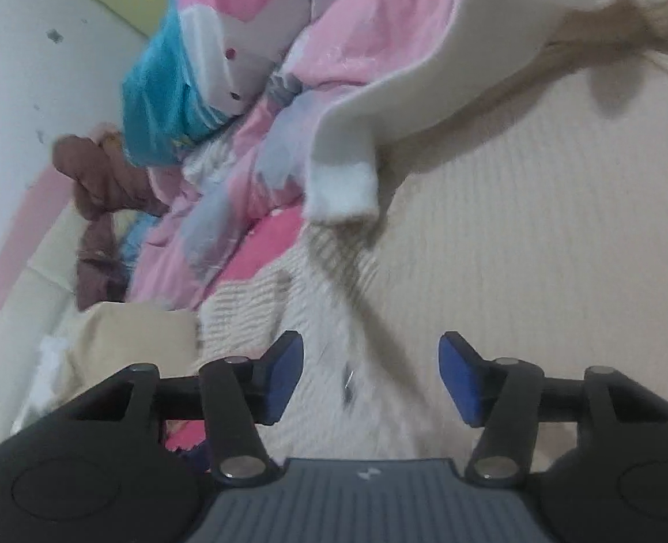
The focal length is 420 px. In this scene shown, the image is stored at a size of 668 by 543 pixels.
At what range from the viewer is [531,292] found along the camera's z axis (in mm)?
240

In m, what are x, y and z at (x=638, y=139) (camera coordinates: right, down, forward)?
(0.199, -0.084, 0.220)

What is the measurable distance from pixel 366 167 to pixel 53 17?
7.703ft

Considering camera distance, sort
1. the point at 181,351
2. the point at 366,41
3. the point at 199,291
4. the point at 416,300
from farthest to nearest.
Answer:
the point at 199,291, the point at 181,351, the point at 366,41, the point at 416,300

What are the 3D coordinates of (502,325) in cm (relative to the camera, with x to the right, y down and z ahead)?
(10.2, 3.4, 24.5)

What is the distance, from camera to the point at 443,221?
345mm

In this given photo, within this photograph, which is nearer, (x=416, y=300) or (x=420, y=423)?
(x=420, y=423)

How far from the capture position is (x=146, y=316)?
70.5 cm

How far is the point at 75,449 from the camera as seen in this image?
5.7 centimetres

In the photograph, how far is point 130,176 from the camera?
1.181 meters

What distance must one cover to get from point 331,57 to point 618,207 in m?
0.450

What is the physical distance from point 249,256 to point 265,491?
2.223ft

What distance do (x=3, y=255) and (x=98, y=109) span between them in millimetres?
935

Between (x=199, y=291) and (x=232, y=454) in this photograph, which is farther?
(x=199, y=291)

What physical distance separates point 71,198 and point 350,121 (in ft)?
4.395

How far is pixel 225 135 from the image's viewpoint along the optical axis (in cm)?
83.3

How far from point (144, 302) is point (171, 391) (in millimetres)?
724

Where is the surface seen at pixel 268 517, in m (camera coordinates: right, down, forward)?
(-0.009, 0.033, 0.050)

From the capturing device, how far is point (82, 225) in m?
1.309

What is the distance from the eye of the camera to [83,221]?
4.312 feet

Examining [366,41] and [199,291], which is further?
[199,291]

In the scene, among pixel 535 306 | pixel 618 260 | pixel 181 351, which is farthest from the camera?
pixel 181 351

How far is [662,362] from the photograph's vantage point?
0.153 metres
